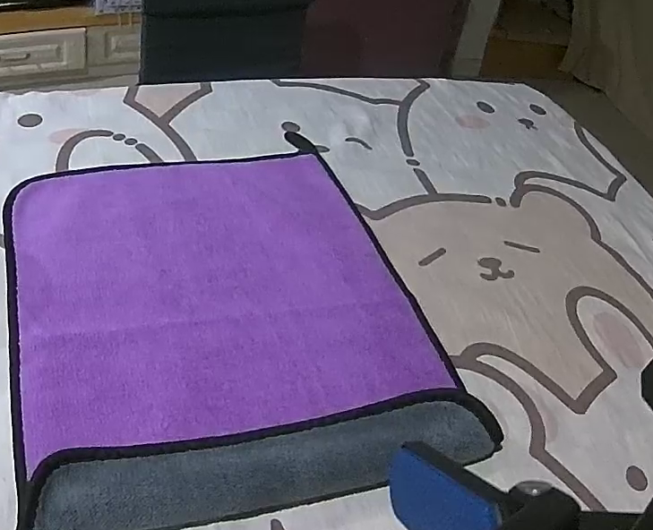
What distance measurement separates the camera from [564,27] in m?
2.959

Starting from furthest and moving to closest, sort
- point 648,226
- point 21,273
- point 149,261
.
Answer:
1. point 648,226
2. point 149,261
3. point 21,273

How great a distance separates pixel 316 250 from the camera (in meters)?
0.534

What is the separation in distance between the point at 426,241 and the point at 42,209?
0.323 metres

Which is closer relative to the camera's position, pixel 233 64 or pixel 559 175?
pixel 559 175

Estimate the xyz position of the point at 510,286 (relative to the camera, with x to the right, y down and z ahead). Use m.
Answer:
(0.158, 0.017, 0.559)

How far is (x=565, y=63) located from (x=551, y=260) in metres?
2.653

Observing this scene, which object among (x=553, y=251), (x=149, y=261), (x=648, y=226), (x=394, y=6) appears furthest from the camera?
(x=394, y=6)

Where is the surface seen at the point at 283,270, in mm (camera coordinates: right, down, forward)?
(-32, 5, 507)

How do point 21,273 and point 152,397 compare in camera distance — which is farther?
point 21,273

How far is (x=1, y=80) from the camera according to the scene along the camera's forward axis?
1.957 m

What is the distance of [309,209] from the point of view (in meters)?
0.570

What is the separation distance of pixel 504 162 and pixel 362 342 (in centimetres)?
33.9

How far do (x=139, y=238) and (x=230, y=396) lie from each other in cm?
15.8

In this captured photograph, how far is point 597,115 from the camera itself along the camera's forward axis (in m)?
2.772

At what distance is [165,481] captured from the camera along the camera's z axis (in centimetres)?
34.5

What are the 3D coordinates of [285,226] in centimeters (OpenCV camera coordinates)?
(-3.3, -3.1, 54.7)

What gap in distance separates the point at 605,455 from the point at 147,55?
1.130 metres

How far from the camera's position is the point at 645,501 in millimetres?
422

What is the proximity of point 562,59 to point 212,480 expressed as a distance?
299.6 cm

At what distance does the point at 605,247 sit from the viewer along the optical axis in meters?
0.637

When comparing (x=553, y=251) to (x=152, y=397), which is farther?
(x=553, y=251)

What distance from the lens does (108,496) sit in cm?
32.7
